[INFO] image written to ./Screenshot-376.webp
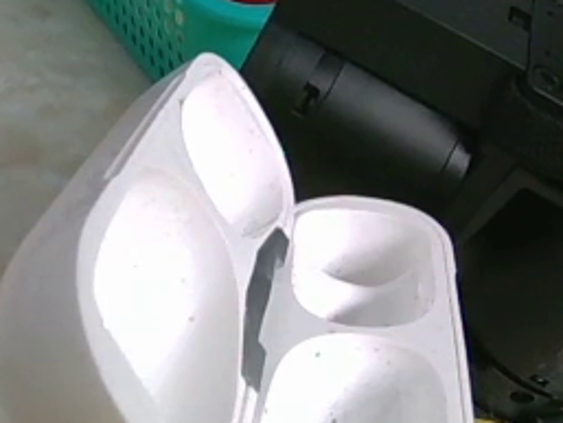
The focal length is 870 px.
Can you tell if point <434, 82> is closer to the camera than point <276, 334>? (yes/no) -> No
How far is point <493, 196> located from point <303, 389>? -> 11.2 centimeters
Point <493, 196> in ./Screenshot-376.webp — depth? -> 17.8 centimeters
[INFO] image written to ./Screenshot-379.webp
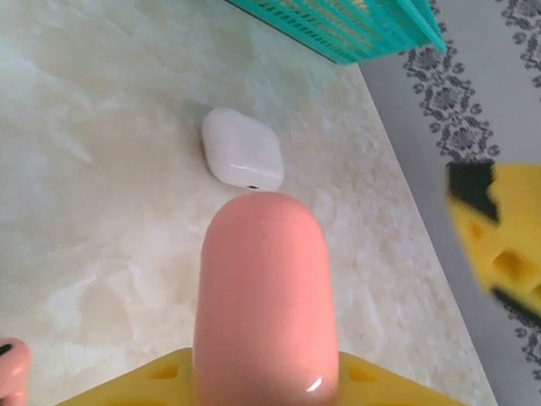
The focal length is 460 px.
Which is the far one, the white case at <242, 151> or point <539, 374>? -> Point <539, 374>
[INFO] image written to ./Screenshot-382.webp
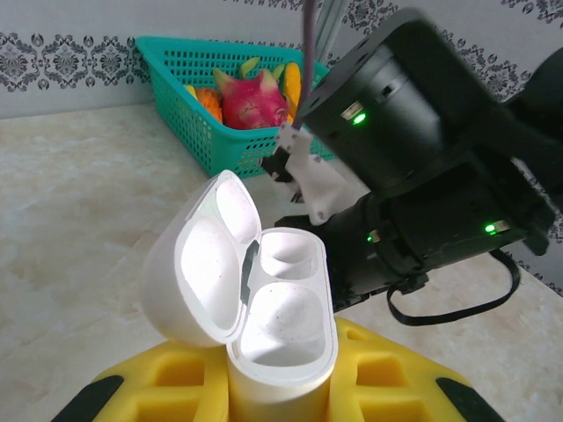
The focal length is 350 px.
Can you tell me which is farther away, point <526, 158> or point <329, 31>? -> Point <329, 31>
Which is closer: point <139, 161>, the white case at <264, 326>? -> The white case at <264, 326>
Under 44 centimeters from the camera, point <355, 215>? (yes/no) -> Yes
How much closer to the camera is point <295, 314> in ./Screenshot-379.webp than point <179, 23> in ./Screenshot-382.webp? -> 46.7 centimeters
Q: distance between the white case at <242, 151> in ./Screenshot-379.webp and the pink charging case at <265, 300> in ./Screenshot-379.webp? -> 19.6 centimeters
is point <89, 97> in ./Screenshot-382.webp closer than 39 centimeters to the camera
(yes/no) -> No
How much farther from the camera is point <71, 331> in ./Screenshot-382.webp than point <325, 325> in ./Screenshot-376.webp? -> 20.1 centimeters
